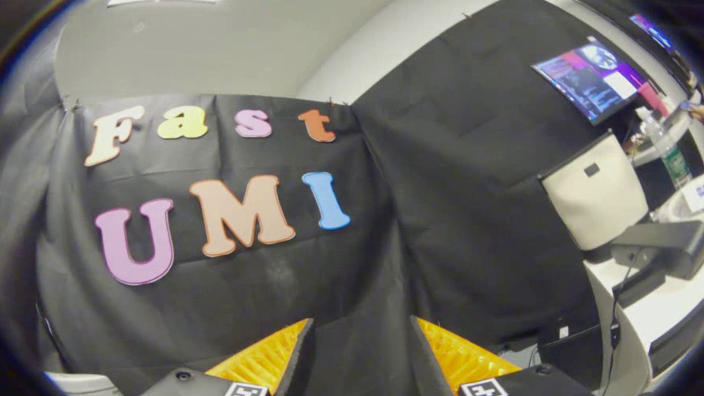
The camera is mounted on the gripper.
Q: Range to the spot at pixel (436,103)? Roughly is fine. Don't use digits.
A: one hundred twenty-four centimetres
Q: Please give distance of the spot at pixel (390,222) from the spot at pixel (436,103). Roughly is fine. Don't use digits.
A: seventy-seven centimetres
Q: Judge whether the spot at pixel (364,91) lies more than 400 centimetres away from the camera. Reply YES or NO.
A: NO
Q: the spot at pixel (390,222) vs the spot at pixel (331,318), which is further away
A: the spot at pixel (390,222)
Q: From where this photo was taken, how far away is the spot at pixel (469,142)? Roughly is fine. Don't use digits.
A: one hundred ten centimetres
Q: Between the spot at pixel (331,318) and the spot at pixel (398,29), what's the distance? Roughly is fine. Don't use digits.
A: two hundred nine centimetres
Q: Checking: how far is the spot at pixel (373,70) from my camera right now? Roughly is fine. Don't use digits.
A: one hundred sixty-eight centimetres
